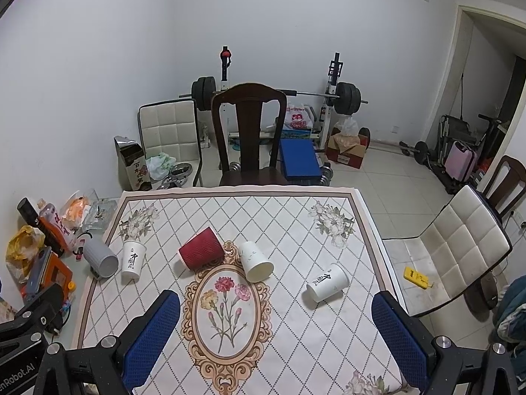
Is the plain white cup seen at (133, 251)'s pixel x-coordinate less than half the image width? yes
Which would take less wrapping paper to cover completely, the white paper cup seen at (257, 266) or the floral medallion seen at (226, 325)? the white paper cup
Would a computed width ratio of the floral medallion over the white paper cup seen at (257, 266) above one be a mistake? no
In which direction, leftward or rightward from the camera, would a sideways sweep of the floral medallion bring it into contact with the plain white cup seen at (133, 251)? leftward
